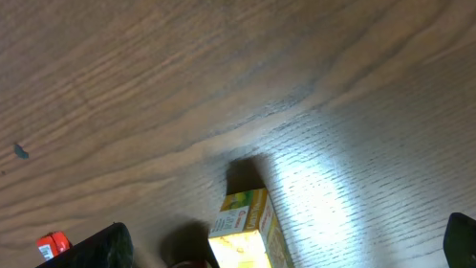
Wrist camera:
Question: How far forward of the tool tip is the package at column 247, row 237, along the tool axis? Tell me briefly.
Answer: Close to 9.3 cm.

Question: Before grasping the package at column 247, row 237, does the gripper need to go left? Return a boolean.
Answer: True

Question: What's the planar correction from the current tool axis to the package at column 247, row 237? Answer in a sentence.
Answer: Move 2.4 cm to the left and 8.5 cm down.

